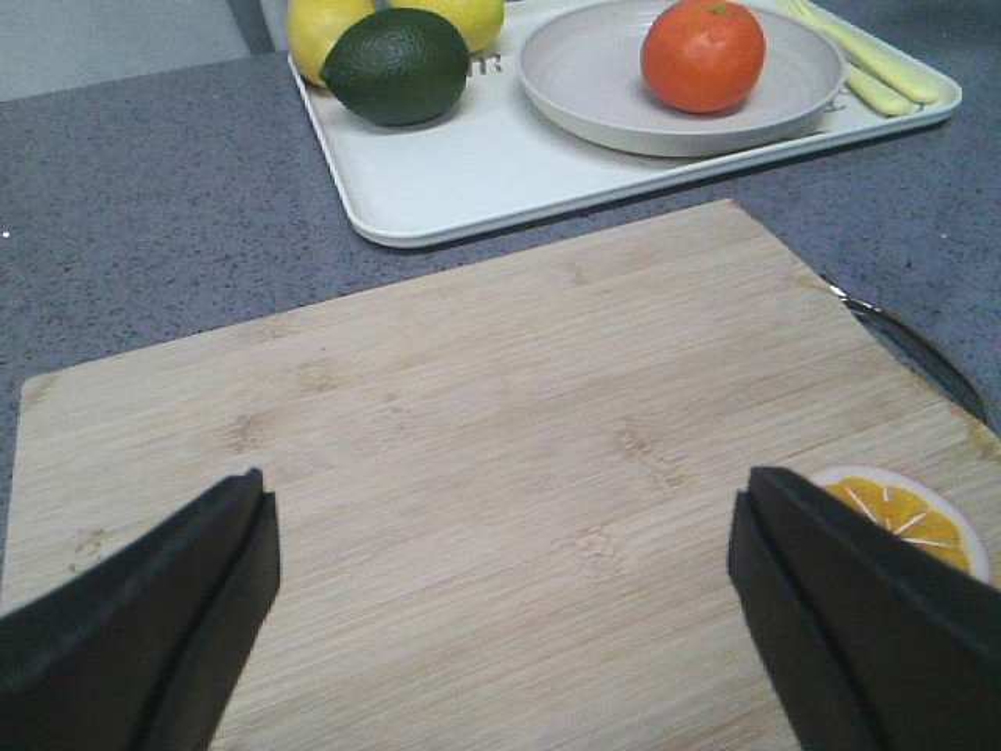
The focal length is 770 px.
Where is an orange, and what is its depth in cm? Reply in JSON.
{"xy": [704, 46], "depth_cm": 43.5}
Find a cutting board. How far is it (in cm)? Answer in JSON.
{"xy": [505, 449], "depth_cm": 28.0}
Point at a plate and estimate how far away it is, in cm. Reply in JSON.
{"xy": [582, 79], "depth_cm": 52.3}
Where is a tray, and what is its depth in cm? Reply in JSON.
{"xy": [491, 168], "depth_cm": 44.3}
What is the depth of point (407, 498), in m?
0.266
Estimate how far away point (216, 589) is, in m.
0.093
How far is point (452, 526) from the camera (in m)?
0.257
